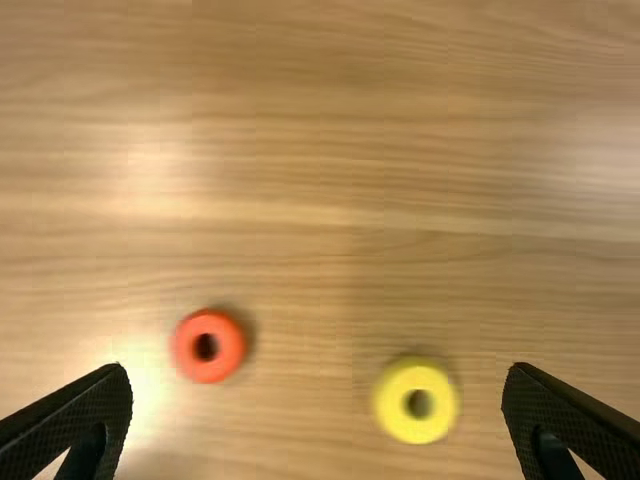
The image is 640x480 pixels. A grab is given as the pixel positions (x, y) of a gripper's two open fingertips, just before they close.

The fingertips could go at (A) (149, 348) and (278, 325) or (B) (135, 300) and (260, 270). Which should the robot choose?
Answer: A

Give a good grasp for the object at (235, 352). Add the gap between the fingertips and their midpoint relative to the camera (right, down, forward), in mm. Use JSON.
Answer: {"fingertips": [[188, 296], [241, 388]], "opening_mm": 65, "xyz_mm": [-61, 62, 238]}

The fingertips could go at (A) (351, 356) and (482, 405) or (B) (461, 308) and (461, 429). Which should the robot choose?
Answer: A

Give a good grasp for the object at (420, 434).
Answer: [[371, 437], [449, 355]]

